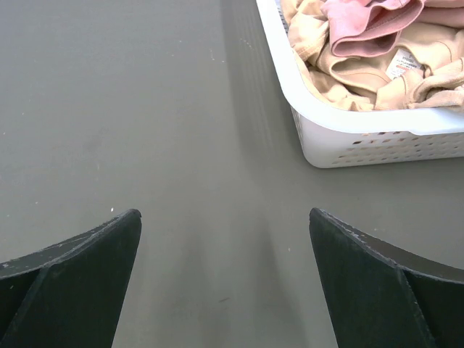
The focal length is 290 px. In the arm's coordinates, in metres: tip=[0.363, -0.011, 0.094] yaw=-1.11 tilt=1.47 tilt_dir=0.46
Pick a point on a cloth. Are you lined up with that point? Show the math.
Cloth: pixel (366, 27)
Spot straight below the gripper: (228, 261)
Error right in the picture ≈ 0.113 m
Error up in the picture ≈ 0.160 m
Picture right, in the arm's axes = (cos(yaw), sin(yaw)) = (cos(-1.11), sin(-1.11)) = (0.445, -0.896)
Picture up, in the arm's axes = (-sin(yaw), cos(yaw)) = (0.896, 0.445)
Move = error right · picture right + error up · picture up = 0.113 · (0.445, -0.896) + 0.160 · (0.896, 0.445) = (0.194, -0.030) m
Goal = tip + move = (0.363, -0.011) + (0.194, -0.030) = (0.557, -0.041) m
Distance to move = √(0.194² + (-0.030)²) = 0.196 m
Lined up (within 0.02 m)? 0.196 ≥ 0.02, so no
